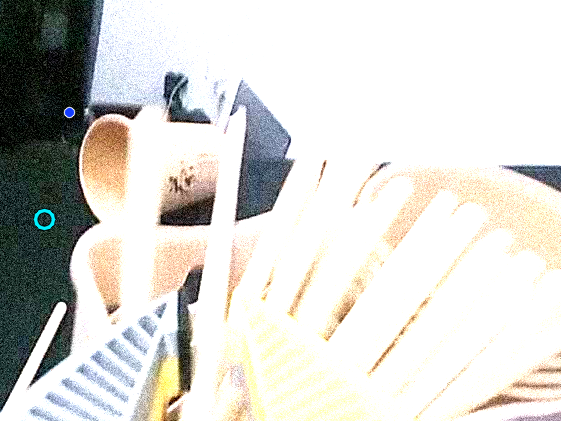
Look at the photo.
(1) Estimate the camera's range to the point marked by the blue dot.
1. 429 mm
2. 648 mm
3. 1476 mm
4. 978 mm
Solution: 3
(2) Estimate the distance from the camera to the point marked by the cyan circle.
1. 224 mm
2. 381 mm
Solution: 2
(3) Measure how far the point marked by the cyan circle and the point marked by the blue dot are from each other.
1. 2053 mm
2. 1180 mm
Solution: 2
